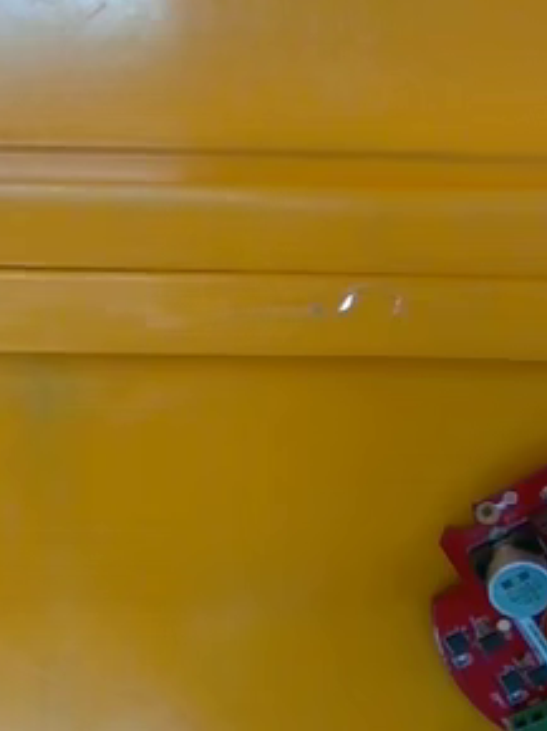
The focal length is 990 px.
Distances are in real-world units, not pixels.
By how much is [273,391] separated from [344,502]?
35mm

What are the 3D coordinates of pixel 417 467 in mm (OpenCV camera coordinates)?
(37, 27, 255)

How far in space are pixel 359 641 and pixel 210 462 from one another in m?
0.07

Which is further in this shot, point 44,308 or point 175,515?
point 175,515

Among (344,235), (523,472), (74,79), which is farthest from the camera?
(523,472)

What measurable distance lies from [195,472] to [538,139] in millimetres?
115

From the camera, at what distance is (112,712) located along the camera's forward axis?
0.27 m

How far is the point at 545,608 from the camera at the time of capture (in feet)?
0.85

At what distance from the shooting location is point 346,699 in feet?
0.89

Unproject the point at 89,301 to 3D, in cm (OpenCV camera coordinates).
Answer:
(-3.3, -1.1, 18.1)

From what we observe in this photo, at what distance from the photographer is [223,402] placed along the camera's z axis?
0.820 feet

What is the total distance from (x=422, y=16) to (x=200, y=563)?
14.3 centimetres

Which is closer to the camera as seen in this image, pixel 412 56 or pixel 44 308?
pixel 44 308

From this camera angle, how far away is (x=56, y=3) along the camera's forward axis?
0.759 feet

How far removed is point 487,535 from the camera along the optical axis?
0.25 meters

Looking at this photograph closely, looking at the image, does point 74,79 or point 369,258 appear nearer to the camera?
point 369,258

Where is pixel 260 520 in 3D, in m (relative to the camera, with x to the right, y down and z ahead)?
(-0.003, 0.041, 0.257)

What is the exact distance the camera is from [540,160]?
24.1cm

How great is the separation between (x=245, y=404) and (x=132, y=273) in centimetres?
7.7

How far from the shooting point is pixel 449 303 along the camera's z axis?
18.3 cm

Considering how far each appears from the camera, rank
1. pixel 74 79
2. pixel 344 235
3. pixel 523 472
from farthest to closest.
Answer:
pixel 523 472 → pixel 74 79 → pixel 344 235

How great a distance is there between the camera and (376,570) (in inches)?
10.29

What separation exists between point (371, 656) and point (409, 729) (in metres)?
0.03
